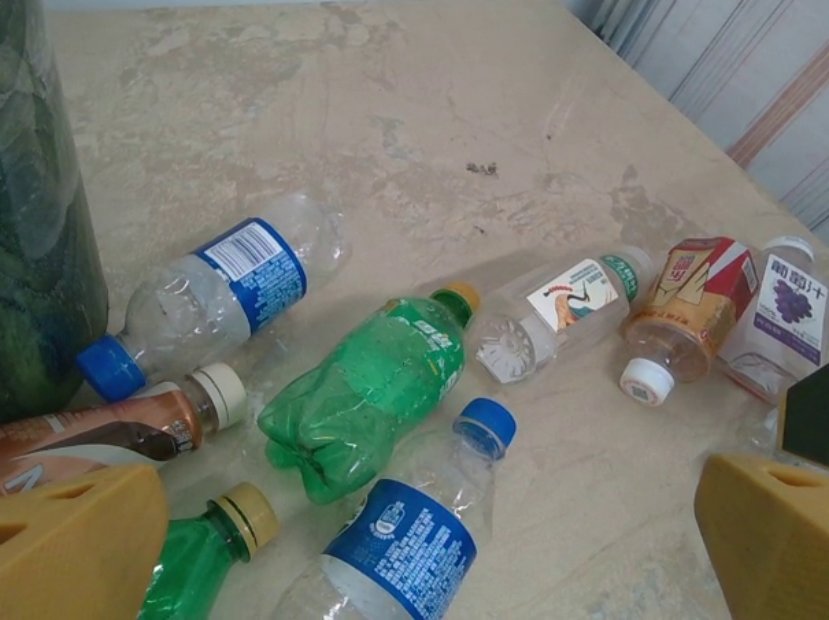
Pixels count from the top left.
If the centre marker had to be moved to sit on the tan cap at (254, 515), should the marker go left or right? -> left
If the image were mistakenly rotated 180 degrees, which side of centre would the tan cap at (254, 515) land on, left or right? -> right
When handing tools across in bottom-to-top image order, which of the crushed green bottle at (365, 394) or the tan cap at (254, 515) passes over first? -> the tan cap
